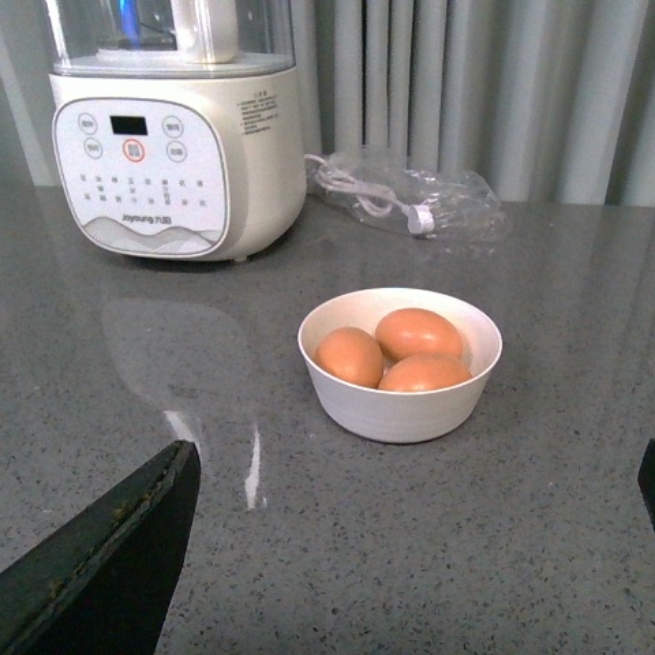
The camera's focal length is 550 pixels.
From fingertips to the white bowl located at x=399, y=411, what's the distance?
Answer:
Around 18.3 centimeters, I'd say.
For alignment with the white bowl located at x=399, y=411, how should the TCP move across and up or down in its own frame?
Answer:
It's 0.9 centimeters right and 10.7 centimeters down.
